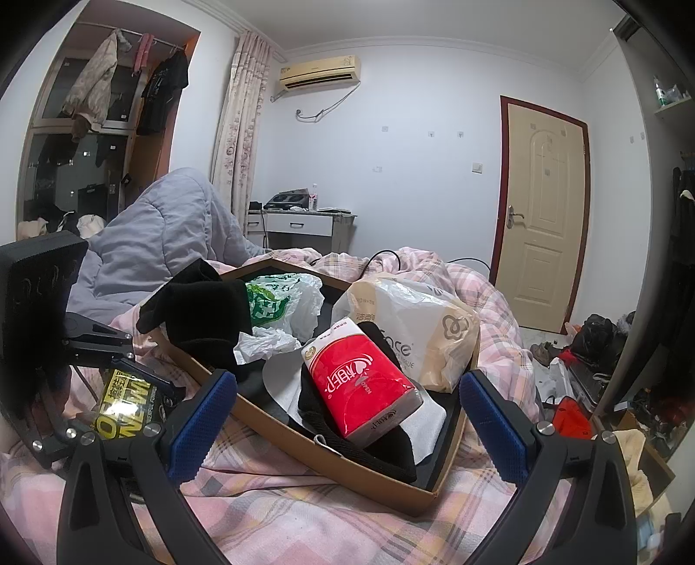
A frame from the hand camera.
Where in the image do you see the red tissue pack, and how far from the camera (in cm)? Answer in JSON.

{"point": [361, 387], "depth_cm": 16}

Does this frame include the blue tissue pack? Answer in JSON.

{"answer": false}

